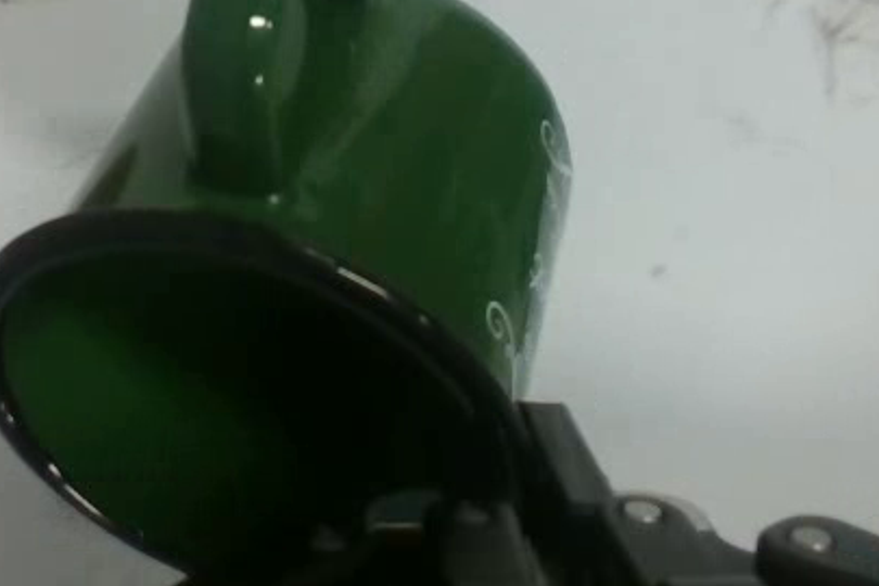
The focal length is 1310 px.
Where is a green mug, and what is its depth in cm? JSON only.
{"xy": [270, 330], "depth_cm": 21.9}
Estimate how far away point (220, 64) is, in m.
0.144
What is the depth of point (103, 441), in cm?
20.5
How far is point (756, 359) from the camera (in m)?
0.338
